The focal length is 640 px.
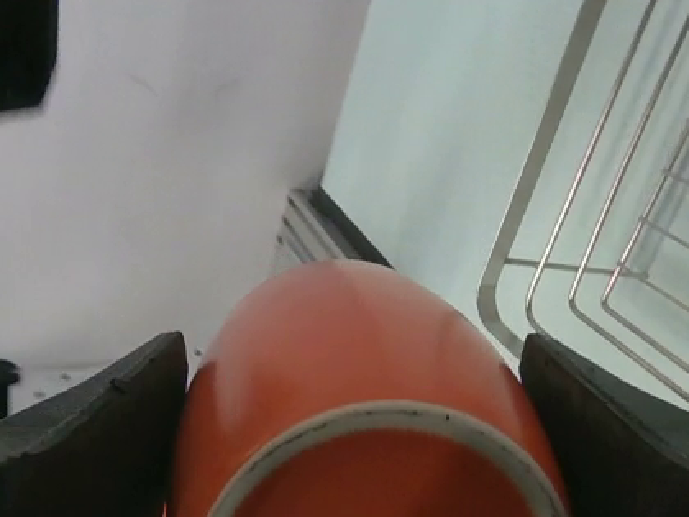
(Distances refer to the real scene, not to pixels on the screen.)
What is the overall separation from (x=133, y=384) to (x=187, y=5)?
0.661 meters

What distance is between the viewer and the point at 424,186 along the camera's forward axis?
60.5cm

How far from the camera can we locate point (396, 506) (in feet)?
0.307

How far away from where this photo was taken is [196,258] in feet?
2.820

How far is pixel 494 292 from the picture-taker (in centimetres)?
36.6

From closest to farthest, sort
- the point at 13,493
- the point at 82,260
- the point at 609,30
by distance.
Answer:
1. the point at 13,493
2. the point at 609,30
3. the point at 82,260

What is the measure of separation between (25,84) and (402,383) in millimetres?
198

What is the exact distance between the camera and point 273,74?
0.766m

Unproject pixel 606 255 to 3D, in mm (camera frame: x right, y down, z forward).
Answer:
(173, -2, 419)

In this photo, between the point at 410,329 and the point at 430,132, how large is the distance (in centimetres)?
50.6

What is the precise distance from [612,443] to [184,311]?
33.56 inches

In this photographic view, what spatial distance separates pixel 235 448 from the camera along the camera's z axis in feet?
0.307

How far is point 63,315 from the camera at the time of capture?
828mm

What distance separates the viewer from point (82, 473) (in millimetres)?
86

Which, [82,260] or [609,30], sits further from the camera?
[82,260]

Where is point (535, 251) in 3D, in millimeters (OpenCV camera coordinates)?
(143, -5, 477)

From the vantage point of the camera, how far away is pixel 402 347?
108mm

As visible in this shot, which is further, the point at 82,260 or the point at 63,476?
the point at 82,260

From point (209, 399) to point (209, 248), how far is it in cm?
76.4

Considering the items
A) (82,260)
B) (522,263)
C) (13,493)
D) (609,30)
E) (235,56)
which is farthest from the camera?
(82,260)

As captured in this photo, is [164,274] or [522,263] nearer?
[522,263]

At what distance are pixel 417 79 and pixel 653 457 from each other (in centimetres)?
58.0

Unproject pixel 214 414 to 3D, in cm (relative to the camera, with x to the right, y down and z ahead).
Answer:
(-2.2, 2.6, 10.7)
